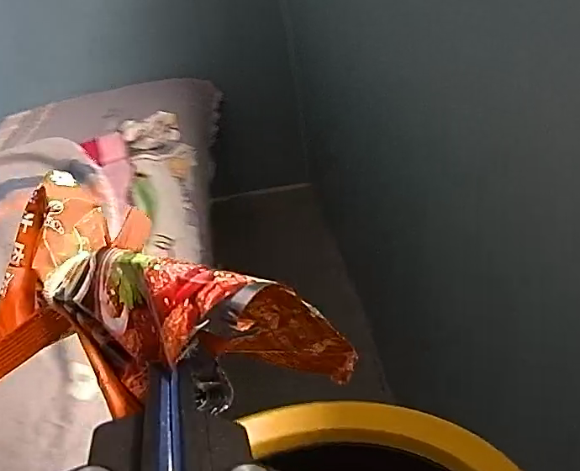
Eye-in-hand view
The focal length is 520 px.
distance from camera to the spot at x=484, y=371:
0.540 m.
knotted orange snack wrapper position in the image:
x=165, y=296
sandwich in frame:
No.
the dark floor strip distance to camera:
1.581 m.
